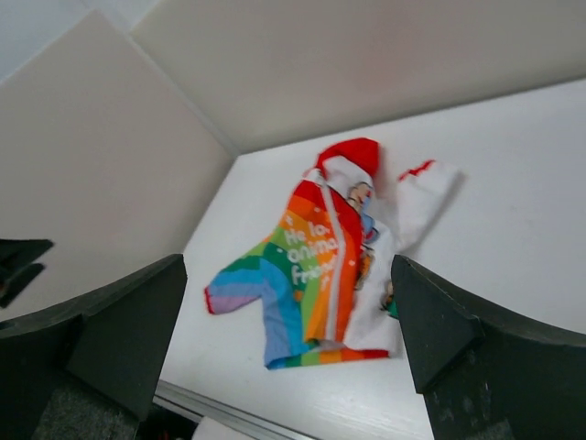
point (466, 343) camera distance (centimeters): 8
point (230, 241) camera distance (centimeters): 91
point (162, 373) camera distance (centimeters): 75
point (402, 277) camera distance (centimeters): 13
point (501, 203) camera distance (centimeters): 58
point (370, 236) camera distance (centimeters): 64
